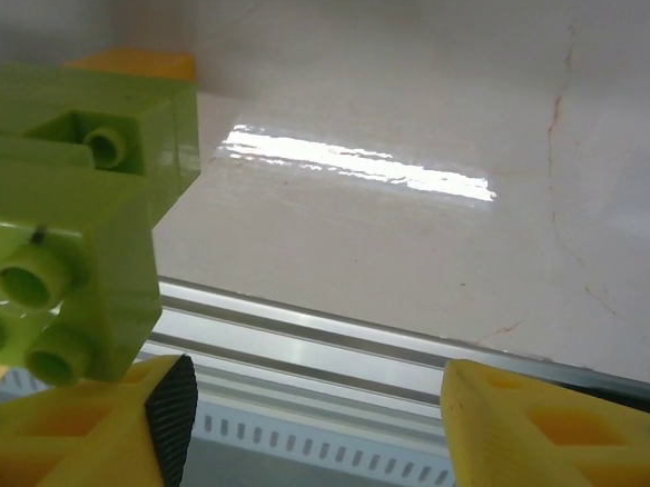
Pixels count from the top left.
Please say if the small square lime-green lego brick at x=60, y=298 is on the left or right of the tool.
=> Left
